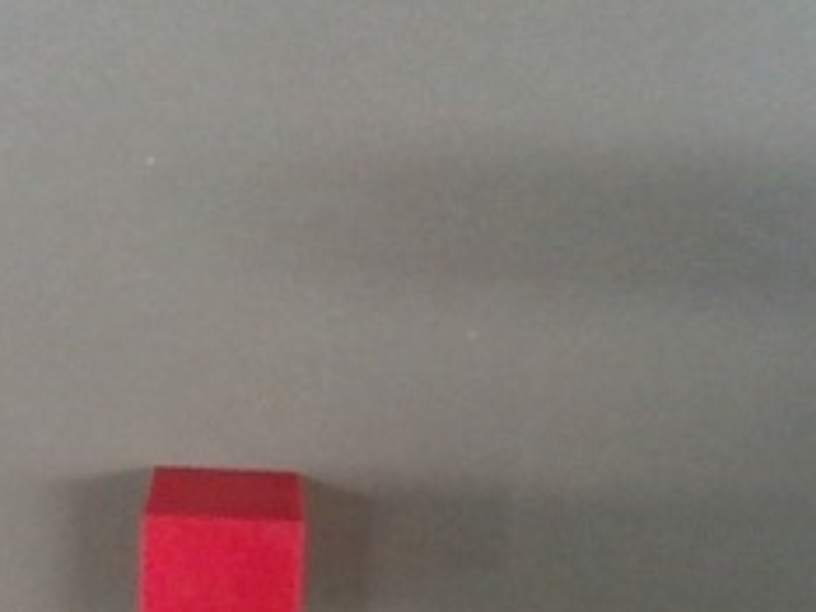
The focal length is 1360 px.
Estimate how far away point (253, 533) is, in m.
0.278
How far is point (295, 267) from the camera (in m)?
0.306
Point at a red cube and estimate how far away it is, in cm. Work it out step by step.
Position in the image: (222, 533)
Opposite edges: (141, 568), (302, 568)
Size in the image = 302 − 141 = 161 px
Real size ≈ 3.3 cm
Depth = focal length × real size ÷ size in the image = 1360 × 3.3 ÷ 161 = 27.9 cm
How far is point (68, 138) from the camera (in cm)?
30.2
